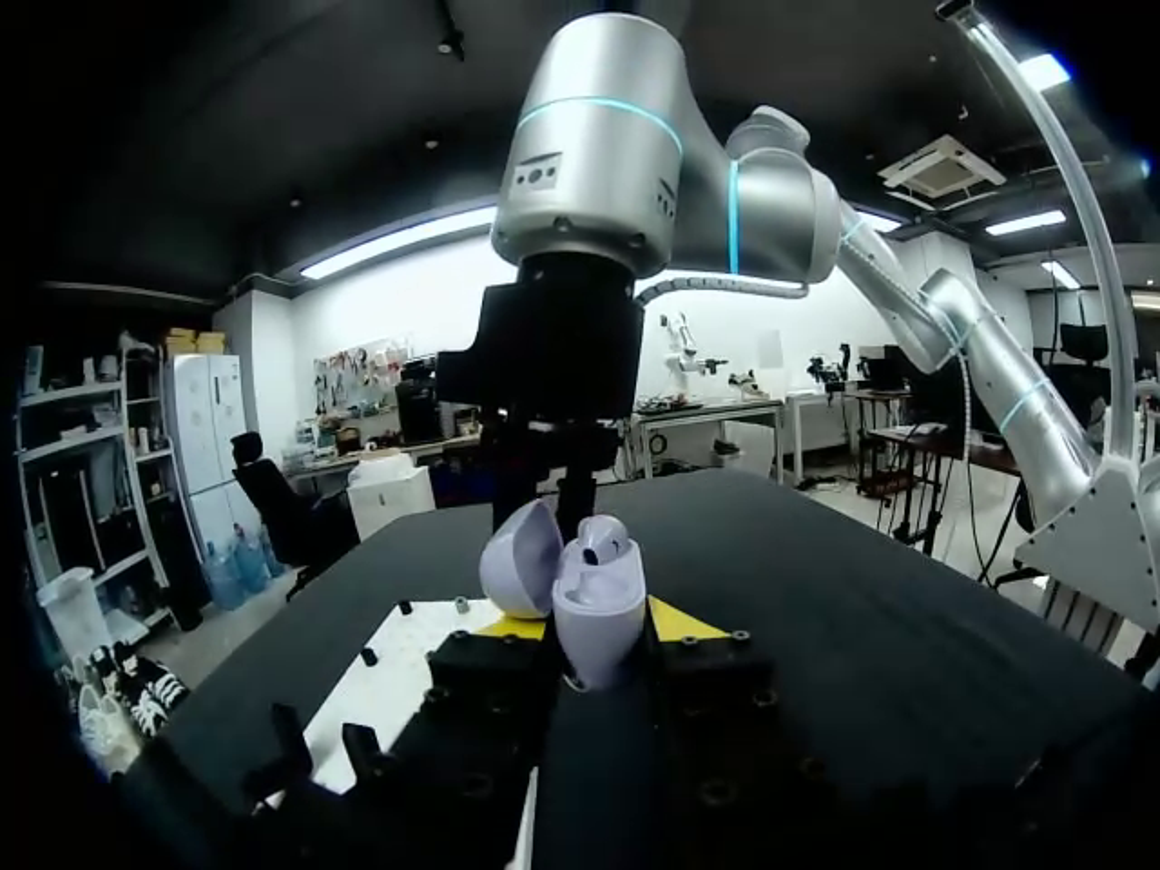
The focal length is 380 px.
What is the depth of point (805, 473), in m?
3.104
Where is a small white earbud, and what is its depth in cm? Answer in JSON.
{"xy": [602, 535], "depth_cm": 10.5}
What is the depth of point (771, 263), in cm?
21.0
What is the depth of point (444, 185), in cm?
229.0
